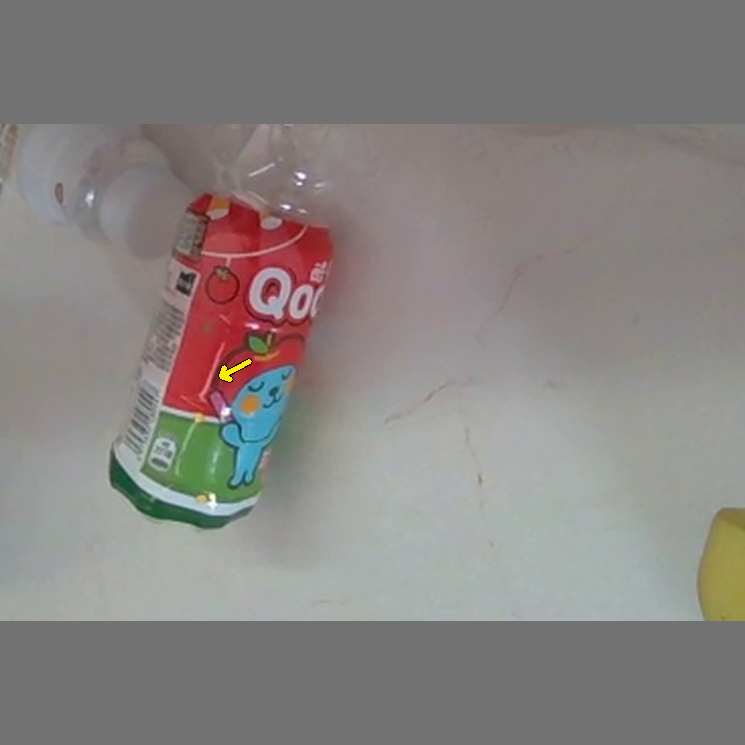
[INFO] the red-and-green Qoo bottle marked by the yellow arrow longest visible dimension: 11.8 cm
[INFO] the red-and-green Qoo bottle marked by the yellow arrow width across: 5.6 cm
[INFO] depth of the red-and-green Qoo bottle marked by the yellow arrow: 29.0 cm
